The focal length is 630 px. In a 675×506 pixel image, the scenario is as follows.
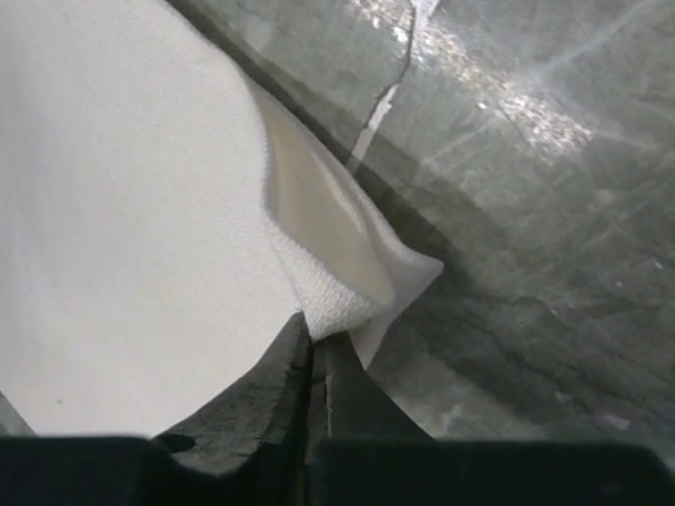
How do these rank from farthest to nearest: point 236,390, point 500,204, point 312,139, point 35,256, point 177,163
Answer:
point 35,256, point 177,163, point 312,139, point 500,204, point 236,390

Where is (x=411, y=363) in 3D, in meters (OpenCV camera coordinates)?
(0.019, 0.028, 0.158)

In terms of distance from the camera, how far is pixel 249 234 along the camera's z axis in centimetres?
17.4

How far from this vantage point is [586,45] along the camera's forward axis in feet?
0.346

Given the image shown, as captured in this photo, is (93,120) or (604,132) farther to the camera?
(93,120)

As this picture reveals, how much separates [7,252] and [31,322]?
0.037 metres

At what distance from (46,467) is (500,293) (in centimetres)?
11.3

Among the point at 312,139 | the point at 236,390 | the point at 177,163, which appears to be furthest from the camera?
the point at 177,163

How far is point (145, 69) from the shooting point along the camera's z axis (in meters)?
0.178

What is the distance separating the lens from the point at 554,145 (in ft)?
0.377

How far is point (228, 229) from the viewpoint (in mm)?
179

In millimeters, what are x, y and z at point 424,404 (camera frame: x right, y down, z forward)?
(22, 39, 160)

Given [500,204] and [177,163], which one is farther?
[177,163]

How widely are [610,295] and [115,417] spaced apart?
22.8cm

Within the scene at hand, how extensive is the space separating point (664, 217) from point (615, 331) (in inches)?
1.00

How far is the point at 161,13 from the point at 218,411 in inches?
4.69

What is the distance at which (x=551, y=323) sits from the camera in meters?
0.129

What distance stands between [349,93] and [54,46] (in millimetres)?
119

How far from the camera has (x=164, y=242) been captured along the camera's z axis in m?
0.203

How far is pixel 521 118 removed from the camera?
0.384 ft

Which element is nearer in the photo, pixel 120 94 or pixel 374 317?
pixel 374 317

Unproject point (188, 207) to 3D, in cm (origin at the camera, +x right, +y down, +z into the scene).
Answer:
(-4.5, -1.4, 18.8)

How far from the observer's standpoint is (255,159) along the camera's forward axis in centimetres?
16.0
